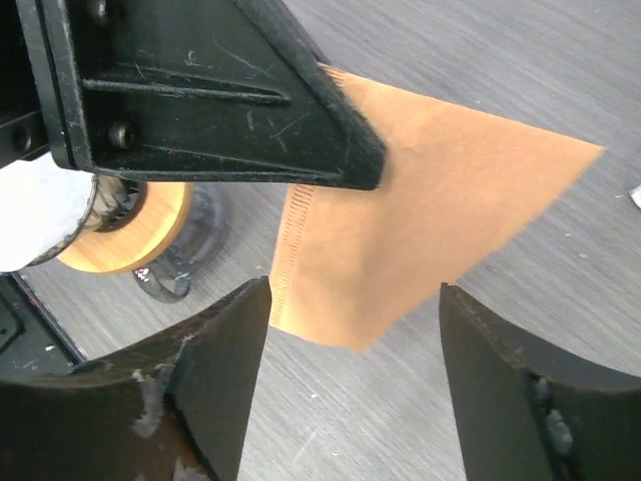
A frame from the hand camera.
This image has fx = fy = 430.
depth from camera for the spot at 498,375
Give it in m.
0.084 meters
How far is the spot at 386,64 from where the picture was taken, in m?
0.445 meters
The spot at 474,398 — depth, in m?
0.102 meters
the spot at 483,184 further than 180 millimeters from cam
no
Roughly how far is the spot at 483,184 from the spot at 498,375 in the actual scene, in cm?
7.1 centimeters
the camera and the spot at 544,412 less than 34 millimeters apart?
no
